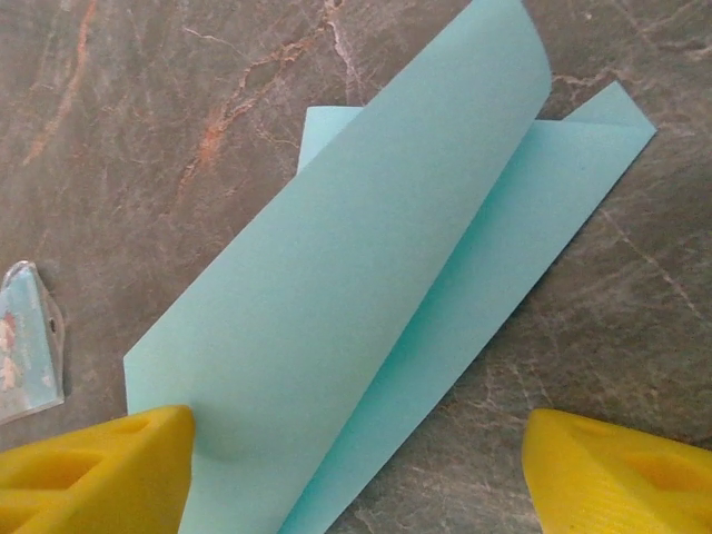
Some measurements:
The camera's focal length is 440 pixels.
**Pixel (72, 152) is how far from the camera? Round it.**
It's roughly 22 cm from the lens.

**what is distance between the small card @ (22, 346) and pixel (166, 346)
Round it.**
roughly 24 cm

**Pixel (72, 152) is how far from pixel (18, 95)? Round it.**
~8 cm

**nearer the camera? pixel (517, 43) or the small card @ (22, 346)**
Pixel (517, 43) sits closer.

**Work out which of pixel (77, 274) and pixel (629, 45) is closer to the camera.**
Pixel (629, 45) is closest.

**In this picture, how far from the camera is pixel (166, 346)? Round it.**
10 cm from the camera.

